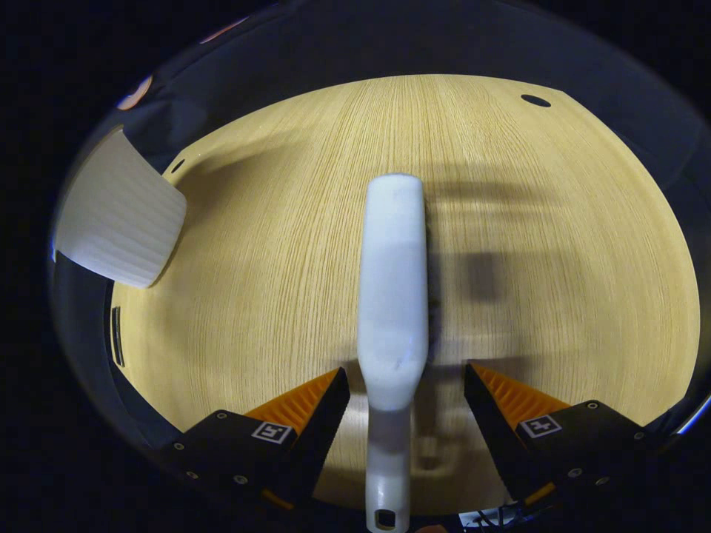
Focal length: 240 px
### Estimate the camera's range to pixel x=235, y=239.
249 millimeters

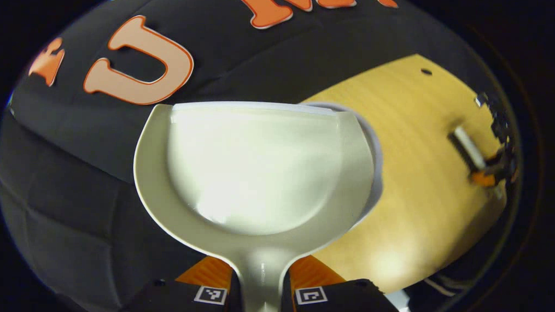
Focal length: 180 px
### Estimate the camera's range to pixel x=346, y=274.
342 millimeters

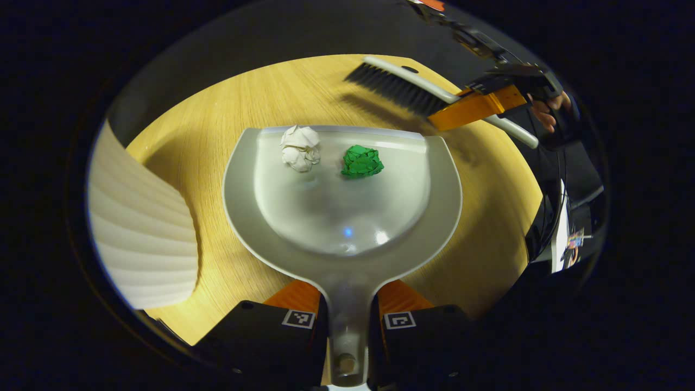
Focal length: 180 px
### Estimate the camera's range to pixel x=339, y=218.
164 millimeters

